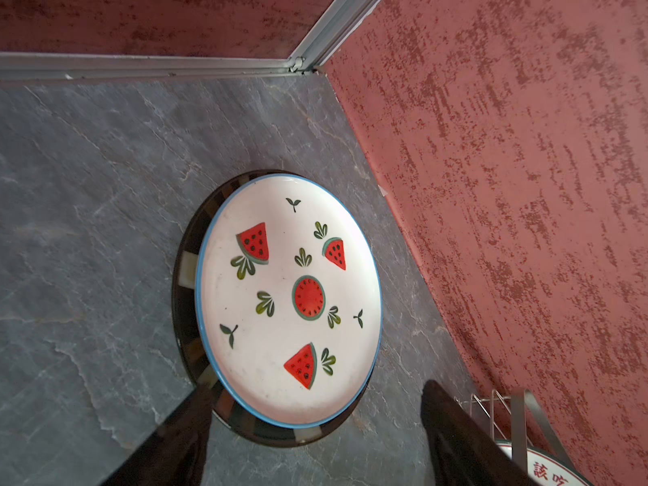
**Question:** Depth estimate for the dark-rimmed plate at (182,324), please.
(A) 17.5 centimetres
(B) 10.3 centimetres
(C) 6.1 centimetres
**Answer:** (A) 17.5 centimetres

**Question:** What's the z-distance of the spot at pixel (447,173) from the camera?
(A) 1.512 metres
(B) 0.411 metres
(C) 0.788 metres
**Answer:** (B) 0.411 metres

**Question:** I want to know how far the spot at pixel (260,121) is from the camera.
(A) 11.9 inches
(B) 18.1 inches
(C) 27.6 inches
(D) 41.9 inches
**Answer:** (A) 11.9 inches

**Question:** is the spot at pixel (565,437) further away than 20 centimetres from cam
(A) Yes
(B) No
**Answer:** (A) Yes

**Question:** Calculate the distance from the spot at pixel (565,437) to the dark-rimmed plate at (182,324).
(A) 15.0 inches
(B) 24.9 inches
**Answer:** (B) 24.9 inches

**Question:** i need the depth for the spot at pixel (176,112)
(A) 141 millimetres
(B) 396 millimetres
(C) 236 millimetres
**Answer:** (C) 236 millimetres

